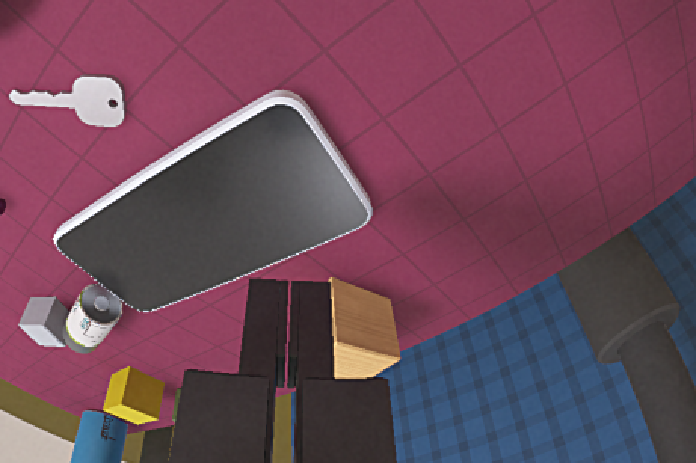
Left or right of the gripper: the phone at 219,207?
left

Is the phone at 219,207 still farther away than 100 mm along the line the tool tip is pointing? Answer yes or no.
No.

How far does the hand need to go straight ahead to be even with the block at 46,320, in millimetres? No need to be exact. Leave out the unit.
37

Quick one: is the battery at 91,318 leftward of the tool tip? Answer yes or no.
Yes.

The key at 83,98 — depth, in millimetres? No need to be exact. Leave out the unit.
136

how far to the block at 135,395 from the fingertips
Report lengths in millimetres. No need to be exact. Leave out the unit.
229

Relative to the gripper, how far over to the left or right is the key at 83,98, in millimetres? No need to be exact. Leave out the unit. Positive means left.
79

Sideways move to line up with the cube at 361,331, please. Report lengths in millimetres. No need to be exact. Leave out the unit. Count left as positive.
-31

